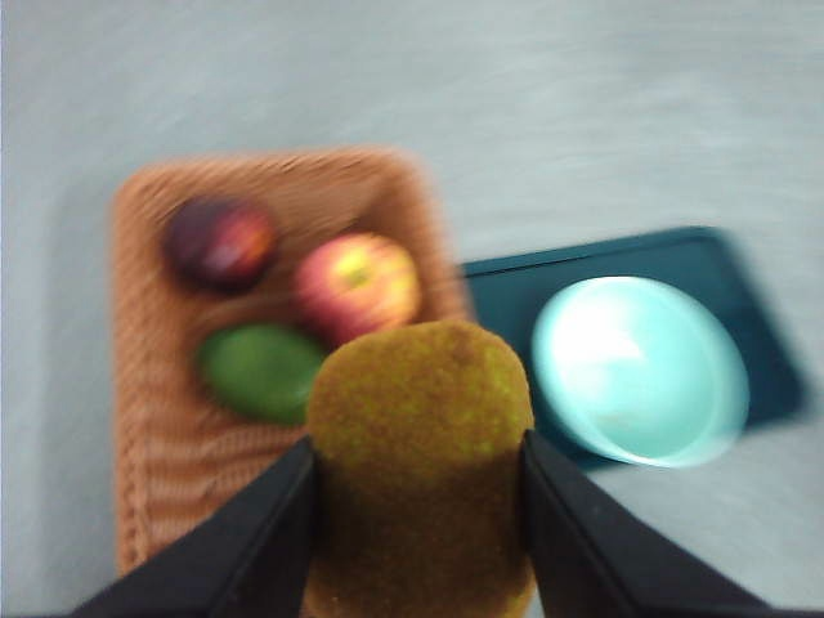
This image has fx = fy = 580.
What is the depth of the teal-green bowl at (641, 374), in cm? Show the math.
Actual size ≈ 16.1 cm
Edge pixels: (534, 372), (744, 372)
Size in pixels = 744 - 534 = 210 px
Distance = focal length × actual size / size in pixels = 580 × 16.1 / 210 = 44.5 cm
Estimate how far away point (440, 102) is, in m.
0.511
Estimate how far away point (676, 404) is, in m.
0.395
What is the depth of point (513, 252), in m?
0.453
